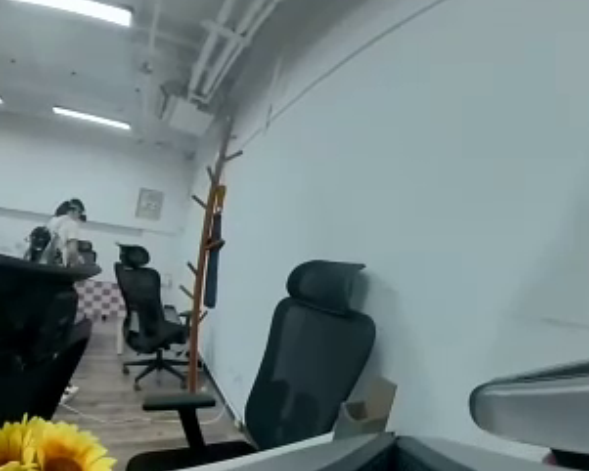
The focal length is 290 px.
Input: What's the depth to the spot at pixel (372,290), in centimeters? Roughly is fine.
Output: It's about 87 centimeters away.
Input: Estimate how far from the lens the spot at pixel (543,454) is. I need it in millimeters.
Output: Its depth is about 319 millimeters.
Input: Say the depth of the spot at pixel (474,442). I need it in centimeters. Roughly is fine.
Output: It's 46 centimeters away.
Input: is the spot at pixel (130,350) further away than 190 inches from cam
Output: Nope
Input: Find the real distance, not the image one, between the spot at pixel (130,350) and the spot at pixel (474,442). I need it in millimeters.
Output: ~2879 millimeters
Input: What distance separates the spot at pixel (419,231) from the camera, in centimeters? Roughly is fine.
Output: Close to 74 centimeters.
